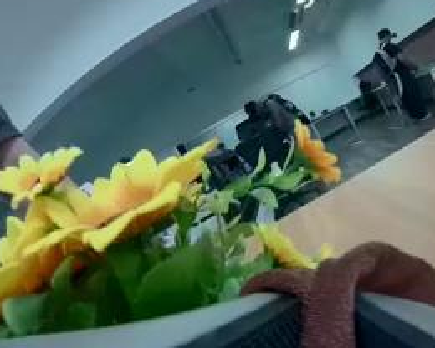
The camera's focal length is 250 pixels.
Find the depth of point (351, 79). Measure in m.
4.804
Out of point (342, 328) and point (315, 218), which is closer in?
point (342, 328)
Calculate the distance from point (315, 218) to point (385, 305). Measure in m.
0.318
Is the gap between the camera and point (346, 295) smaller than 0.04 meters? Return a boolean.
false
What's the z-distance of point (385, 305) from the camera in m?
0.068
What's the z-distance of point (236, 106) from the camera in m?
5.720
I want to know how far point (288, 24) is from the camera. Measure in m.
4.837
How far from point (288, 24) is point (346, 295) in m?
5.919
